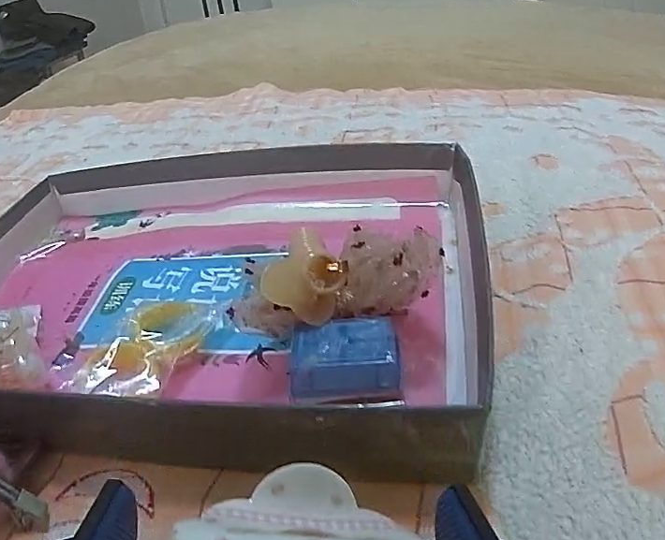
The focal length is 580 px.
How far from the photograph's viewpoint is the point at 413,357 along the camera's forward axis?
24.5 centimetres

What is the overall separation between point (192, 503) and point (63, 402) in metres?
0.061

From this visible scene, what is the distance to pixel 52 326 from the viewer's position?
0.292m

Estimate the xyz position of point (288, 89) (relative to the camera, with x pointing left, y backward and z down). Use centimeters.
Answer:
(5.0, -66.2, -21.6)

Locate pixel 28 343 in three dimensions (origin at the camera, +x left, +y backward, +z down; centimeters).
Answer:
(14.3, -24.3, 3.2)

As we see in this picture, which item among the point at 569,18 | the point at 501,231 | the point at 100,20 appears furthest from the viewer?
the point at 100,20

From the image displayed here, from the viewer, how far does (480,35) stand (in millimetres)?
924

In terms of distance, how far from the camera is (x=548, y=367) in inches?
8.96

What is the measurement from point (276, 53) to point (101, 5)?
248.3cm

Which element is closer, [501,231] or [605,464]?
[605,464]

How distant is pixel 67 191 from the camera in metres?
0.404

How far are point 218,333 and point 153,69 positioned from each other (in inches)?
31.02

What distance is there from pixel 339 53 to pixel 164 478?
75.5 cm

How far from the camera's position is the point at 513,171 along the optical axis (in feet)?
1.275

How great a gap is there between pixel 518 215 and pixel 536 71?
1.451 feet

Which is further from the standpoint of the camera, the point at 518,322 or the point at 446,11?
the point at 446,11

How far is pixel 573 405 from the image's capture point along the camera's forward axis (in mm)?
208

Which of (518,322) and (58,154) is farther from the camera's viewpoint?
(58,154)

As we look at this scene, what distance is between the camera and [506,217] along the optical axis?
1.097 feet

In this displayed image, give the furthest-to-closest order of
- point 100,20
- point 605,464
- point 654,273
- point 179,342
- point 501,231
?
point 100,20 → point 501,231 → point 654,273 → point 179,342 → point 605,464

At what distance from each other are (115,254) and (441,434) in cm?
25.8

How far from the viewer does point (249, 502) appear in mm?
152

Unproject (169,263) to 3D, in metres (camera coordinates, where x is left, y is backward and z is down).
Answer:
(0.095, -0.331, -0.005)
